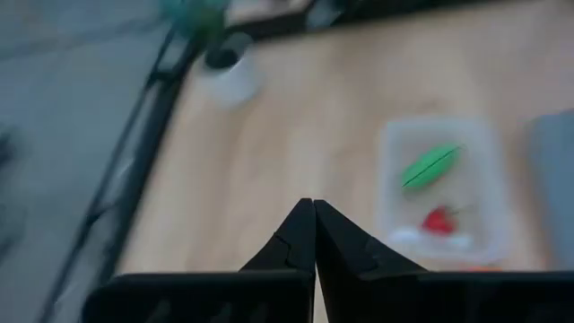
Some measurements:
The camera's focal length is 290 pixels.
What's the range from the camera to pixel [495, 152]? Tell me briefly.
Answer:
37 cm, roughly.
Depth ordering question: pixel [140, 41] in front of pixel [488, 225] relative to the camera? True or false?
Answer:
false
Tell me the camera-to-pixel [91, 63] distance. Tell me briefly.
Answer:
About 243 cm.
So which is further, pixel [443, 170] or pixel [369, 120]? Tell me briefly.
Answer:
It's pixel [369, 120].
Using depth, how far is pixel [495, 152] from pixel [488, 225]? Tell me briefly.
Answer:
Looks like 10 cm.
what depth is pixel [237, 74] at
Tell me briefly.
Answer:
It's 49 cm away.
